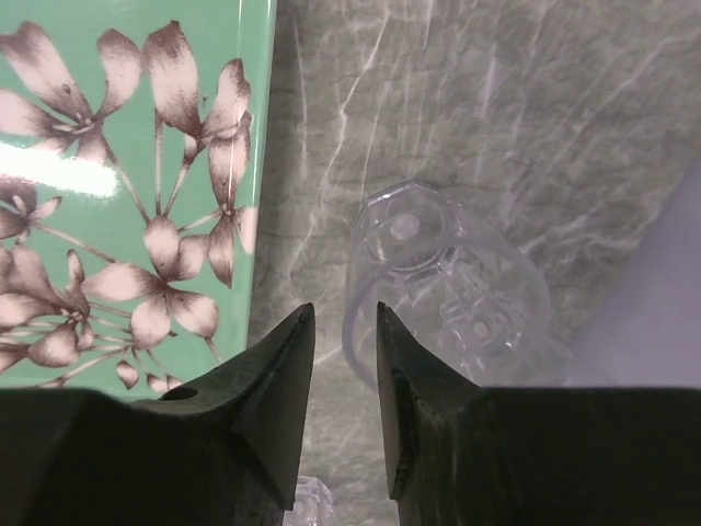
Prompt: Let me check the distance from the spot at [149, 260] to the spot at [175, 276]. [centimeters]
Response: Somewhere around 1.2 centimetres.

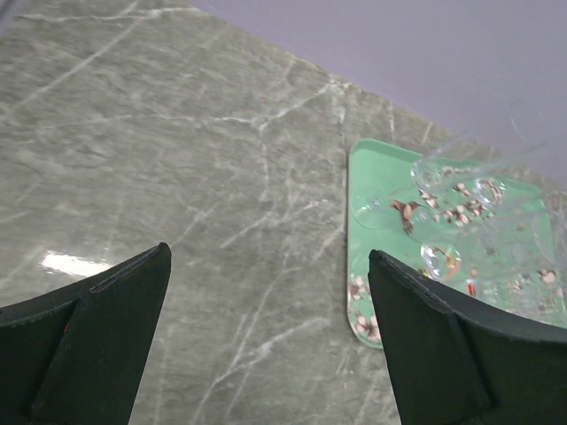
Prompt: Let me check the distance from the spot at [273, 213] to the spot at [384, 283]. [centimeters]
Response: Somewhere around 33.9 centimetres.

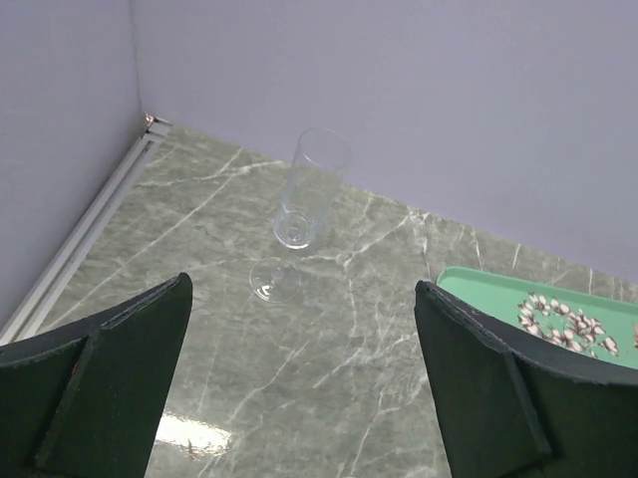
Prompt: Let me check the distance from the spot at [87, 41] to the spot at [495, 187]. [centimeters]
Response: Somewhere around 58.8 centimetres.

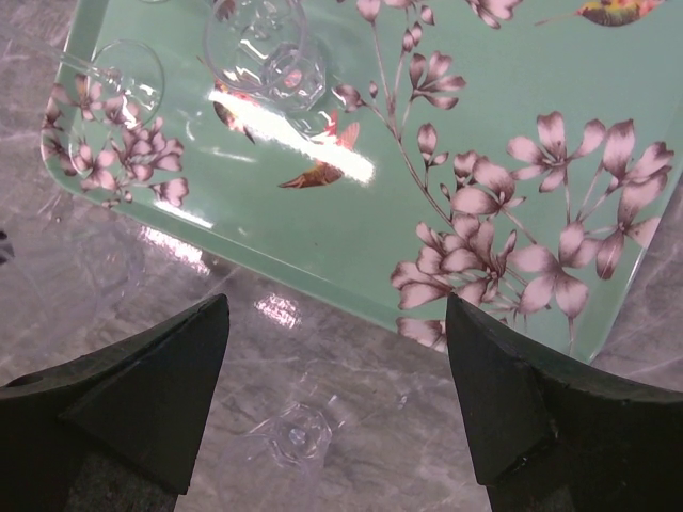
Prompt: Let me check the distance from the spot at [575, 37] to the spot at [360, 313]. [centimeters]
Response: Somewhere around 22.7 centimetres.

